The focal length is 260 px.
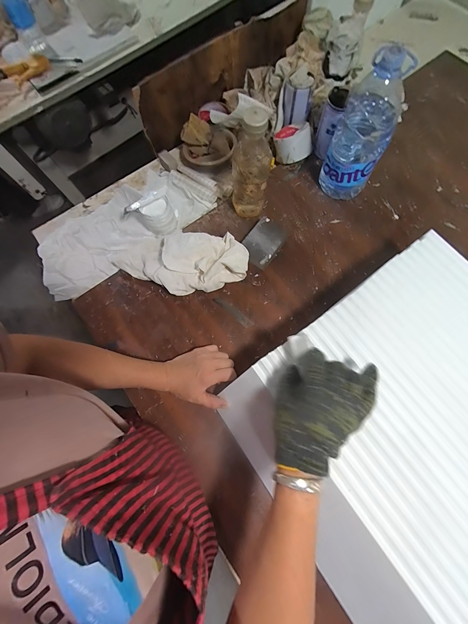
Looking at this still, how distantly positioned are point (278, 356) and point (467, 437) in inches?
12.56

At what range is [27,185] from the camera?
1180mm

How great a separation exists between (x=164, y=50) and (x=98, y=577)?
165.8 centimetres

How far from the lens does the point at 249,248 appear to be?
56.4 cm

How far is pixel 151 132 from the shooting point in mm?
753

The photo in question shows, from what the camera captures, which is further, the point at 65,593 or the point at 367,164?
the point at 367,164

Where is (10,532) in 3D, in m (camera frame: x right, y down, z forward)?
(-0.141, 0.140, 0.164)

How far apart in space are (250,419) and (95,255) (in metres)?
0.537

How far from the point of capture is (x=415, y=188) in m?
0.622

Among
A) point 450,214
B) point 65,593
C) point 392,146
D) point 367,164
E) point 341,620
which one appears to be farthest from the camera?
point 392,146

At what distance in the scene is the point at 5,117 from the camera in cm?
103.7

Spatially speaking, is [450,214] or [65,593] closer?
[65,593]

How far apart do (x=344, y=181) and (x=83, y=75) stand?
1564mm

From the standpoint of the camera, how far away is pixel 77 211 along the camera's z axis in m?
0.726

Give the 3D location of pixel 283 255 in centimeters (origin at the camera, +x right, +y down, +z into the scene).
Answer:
(11.1, -12.6, 58.3)

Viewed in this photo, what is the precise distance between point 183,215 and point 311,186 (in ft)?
1.065

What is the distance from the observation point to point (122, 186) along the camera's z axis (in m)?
0.714

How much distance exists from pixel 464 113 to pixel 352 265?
0.564 meters

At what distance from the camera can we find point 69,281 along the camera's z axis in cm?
62.0

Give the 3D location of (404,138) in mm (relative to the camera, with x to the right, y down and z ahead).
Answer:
(439, -447, 670)

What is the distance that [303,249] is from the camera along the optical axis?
1.918 feet

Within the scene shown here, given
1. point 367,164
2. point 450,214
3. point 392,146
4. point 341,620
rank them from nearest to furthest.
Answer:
point 341,620 < point 367,164 < point 450,214 < point 392,146

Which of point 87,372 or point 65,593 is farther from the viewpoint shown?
point 87,372
